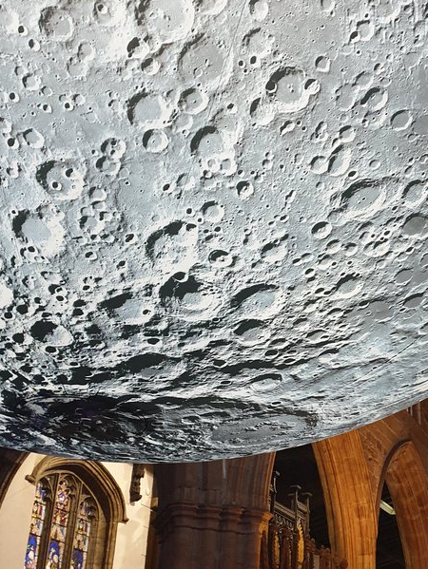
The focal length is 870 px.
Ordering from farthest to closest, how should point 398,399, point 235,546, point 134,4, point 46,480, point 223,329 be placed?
point 46,480 > point 235,546 > point 398,399 > point 223,329 > point 134,4

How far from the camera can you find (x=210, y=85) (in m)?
0.49

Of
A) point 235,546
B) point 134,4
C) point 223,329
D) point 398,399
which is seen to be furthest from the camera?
point 235,546

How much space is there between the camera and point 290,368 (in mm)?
672

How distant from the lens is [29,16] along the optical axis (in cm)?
49

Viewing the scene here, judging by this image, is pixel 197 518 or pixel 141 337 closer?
pixel 141 337

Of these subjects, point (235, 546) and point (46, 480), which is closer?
point (235, 546)

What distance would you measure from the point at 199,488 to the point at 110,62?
796 centimetres

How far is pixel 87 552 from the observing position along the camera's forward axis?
38.6 ft

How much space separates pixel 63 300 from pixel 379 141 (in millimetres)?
236

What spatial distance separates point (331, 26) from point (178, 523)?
7983mm

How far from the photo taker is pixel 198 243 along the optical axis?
1.81ft

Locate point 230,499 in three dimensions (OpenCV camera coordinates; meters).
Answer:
(0.16, 2.06, 8.17)

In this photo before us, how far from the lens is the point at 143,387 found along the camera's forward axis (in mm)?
696

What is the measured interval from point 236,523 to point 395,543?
1181 centimetres

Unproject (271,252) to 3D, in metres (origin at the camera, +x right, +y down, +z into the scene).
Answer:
(0.04, -0.02, 0.56)

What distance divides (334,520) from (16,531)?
441 cm

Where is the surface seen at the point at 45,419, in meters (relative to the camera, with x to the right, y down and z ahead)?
(-0.15, 0.12, 0.77)

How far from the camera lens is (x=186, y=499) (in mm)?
8136

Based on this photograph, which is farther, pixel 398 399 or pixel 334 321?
pixel 398 399

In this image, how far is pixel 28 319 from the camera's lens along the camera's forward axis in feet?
2.03

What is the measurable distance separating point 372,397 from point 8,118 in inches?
15.6

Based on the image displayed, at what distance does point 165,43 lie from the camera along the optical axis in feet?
1.57
